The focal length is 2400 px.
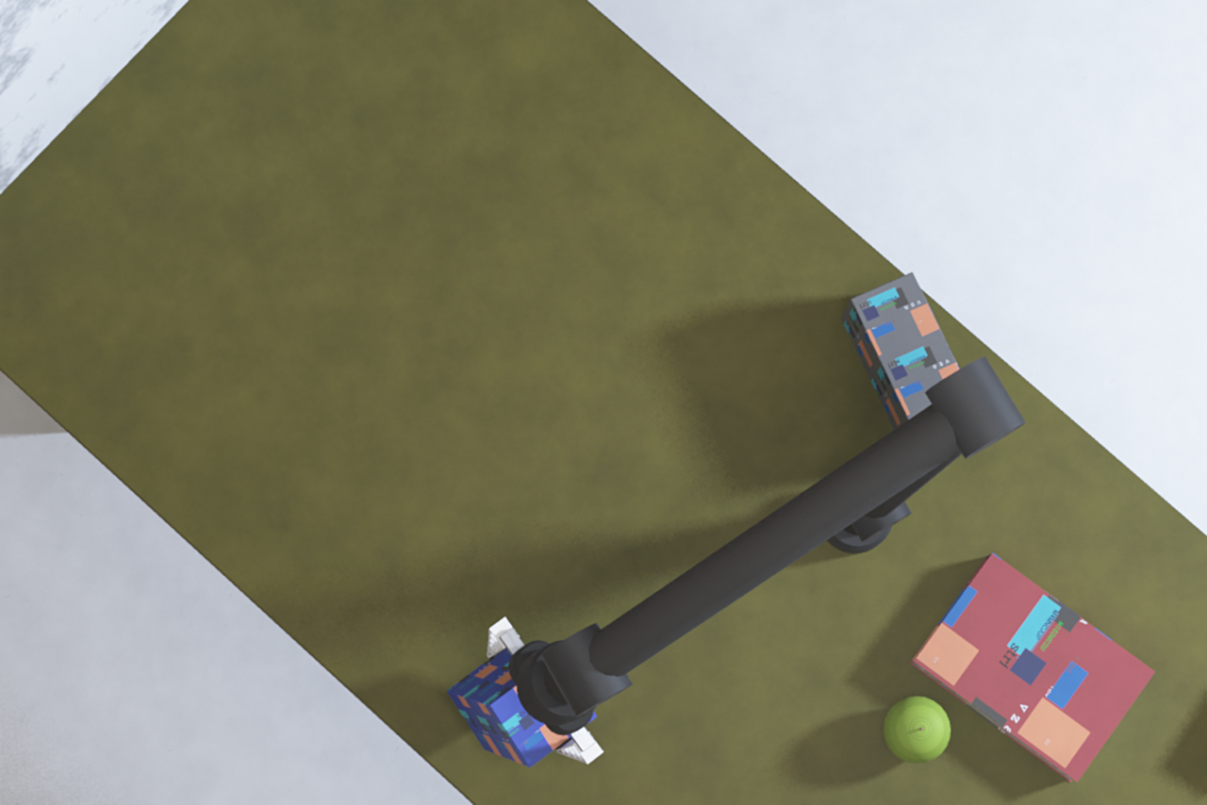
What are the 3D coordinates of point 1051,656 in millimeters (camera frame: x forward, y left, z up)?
(2249, -421, -238)

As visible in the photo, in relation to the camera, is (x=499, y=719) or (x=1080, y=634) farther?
(x=1080, y=634)

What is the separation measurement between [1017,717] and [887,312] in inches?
15.66

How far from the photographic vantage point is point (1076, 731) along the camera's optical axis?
7.342 feet

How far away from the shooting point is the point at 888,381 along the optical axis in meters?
2.238

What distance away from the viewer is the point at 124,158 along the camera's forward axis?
2.356 meters

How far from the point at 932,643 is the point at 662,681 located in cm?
25.7

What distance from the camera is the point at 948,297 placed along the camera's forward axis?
322.4cm

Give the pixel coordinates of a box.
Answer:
(899, 345)

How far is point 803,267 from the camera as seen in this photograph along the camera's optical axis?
2342mm

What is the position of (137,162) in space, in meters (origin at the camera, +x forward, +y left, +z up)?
(2.355, 0.458, 0.236)

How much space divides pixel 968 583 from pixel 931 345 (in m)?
0.236

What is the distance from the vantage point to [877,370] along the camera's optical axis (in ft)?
7.447

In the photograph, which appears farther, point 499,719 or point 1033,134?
point 1033,134

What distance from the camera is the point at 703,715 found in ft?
7.446

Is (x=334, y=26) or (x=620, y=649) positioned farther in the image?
(x=334, y=26)

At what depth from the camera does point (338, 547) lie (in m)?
2.294

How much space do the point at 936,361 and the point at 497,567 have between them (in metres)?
0.460
